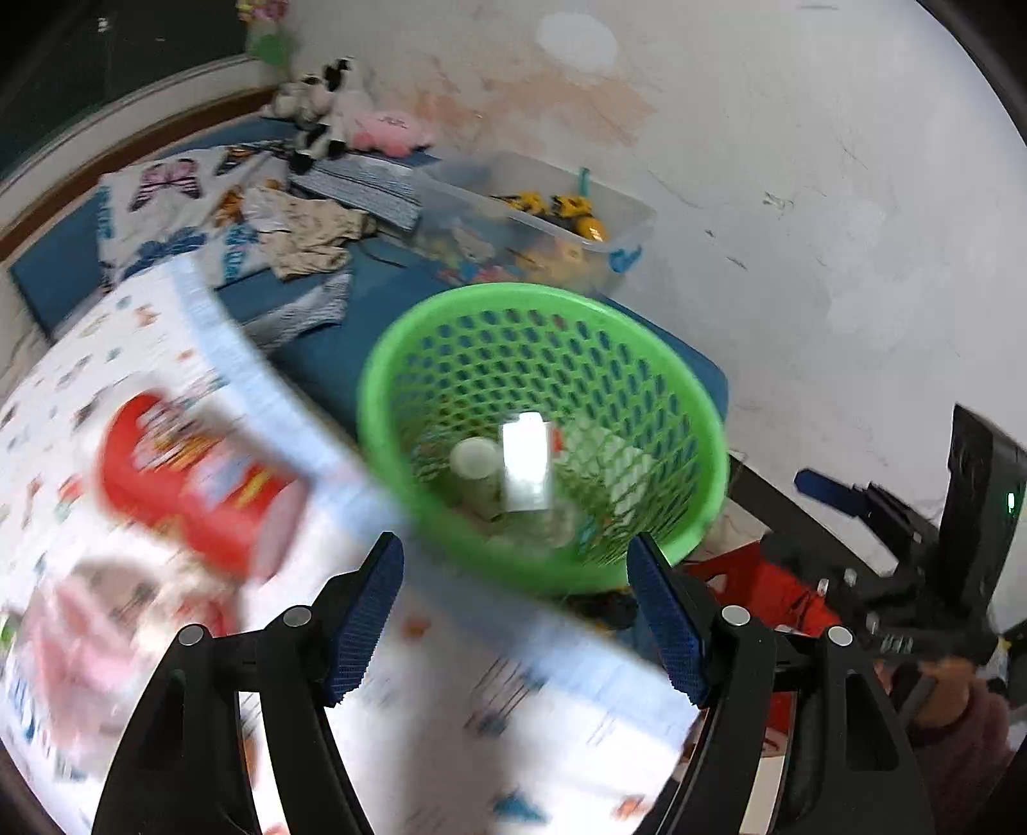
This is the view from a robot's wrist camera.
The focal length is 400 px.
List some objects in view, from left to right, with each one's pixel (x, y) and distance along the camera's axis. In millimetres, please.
beige cloth: [311, 236], 789 mm
gray striped cloth: [327, 304], 702 mm
gray striped cloth: [353, 184], 829 mm
pink stuffed toy: [394, 133], 787 mm
clear plastic storage box: [472, 236], 682 mm
yellow toy vehicle: [531, 203], 626 mm
yellow toy vehicle: [574, 213], 701 mm
green plastic basket: [645, 444], 369 mm
red bag: [742, 576], 490 mm

